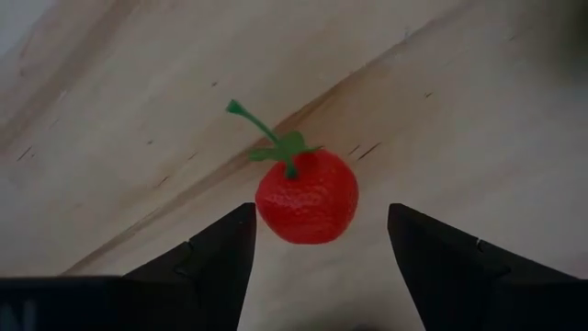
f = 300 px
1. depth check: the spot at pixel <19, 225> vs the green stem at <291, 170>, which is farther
the spot at pixel <19, 225>
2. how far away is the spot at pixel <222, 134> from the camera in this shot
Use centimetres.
approximately 13.2 centimetres
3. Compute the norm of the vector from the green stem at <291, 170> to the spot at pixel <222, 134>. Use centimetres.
approximately 3.9 centimetres
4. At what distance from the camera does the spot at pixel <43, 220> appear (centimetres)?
approximately 15.4 centimetres
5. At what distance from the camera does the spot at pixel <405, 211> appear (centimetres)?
approximately 9.8 centimetres
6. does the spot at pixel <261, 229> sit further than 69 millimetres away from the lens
yes
